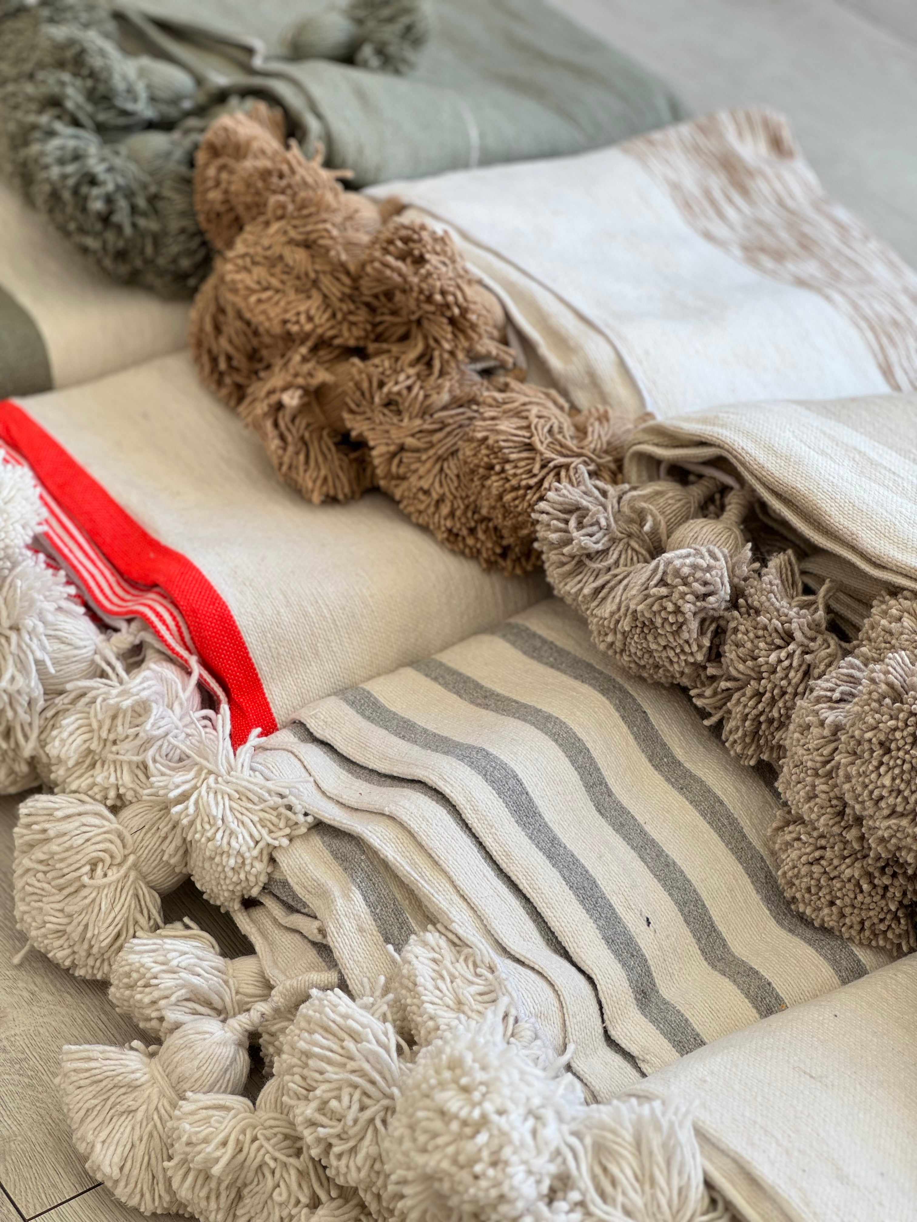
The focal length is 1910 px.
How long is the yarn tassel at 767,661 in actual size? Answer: 123 mm.
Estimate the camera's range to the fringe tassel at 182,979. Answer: 1074 mm.
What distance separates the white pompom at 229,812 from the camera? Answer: Somewhere near 1112 mm.
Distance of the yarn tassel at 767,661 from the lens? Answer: Its depth is about 1103 mm.
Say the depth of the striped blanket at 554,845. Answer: It's 1101 mm away.
